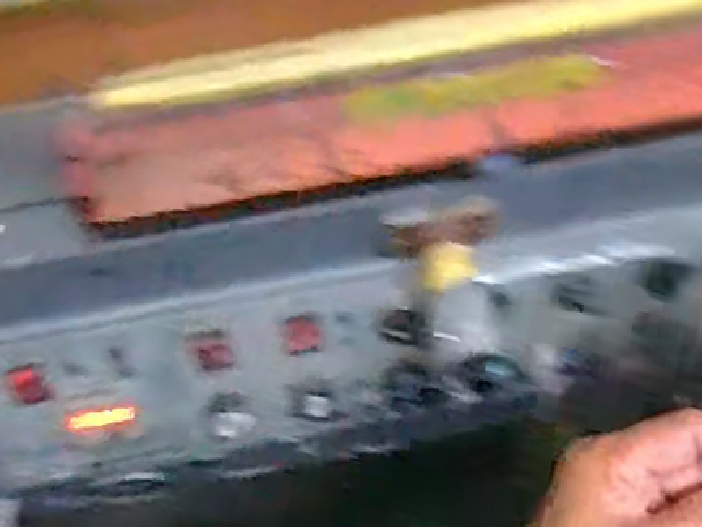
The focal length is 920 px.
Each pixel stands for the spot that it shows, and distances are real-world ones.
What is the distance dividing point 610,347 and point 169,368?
290mm

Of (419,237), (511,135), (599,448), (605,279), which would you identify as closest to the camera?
(599,448)

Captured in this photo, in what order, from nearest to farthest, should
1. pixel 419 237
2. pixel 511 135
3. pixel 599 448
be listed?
pixel 599 448
pixel 511 135
pixel 419 237

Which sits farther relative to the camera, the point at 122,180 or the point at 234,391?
the point at 234,391

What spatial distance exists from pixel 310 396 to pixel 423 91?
228 millimetres

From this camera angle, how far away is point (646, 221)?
1.812 ft

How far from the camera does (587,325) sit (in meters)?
0.60

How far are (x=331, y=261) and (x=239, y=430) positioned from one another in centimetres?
13.0

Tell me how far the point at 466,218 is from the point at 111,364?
0.795ft

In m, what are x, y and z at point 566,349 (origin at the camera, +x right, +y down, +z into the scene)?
(0.143, 0.057, 0.613)

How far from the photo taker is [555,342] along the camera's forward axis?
0.61 m

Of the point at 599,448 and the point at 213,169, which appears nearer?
the point at 599,448

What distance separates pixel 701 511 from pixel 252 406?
31.9 cm

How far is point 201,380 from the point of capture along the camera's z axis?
59.4 cm

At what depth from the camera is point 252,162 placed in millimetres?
464

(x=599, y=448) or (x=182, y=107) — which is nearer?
(x=599, y=448)

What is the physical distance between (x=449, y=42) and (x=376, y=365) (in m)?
0.23

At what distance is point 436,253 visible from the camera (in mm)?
531

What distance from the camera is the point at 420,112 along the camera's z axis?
46.0 cm

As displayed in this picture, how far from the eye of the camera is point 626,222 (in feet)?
1.81

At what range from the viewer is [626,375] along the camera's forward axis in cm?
61.9

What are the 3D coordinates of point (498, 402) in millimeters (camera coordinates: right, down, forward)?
(100, 95, 627)

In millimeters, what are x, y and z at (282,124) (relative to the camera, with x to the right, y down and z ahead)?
(-35, -70, 467)
